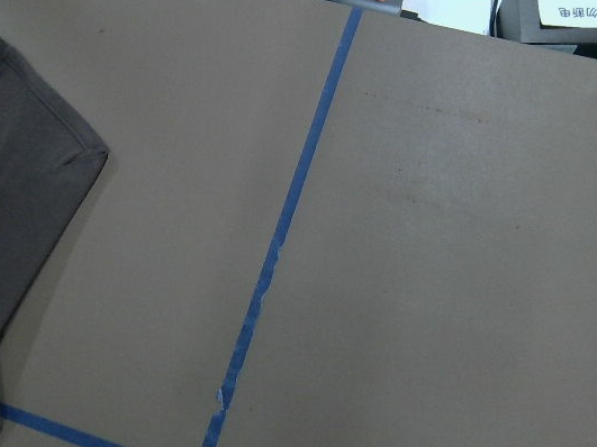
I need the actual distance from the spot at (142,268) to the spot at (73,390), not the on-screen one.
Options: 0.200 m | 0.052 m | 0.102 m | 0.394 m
0.102 m
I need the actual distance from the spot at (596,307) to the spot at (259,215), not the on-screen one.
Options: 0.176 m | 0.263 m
0.263 m
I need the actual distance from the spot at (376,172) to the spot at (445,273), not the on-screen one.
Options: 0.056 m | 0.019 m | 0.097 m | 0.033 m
0.097 m
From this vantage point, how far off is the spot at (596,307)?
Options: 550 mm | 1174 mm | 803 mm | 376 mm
376 mm
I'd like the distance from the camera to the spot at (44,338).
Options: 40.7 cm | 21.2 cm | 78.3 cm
40.7 cm
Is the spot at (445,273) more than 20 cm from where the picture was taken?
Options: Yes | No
Yes
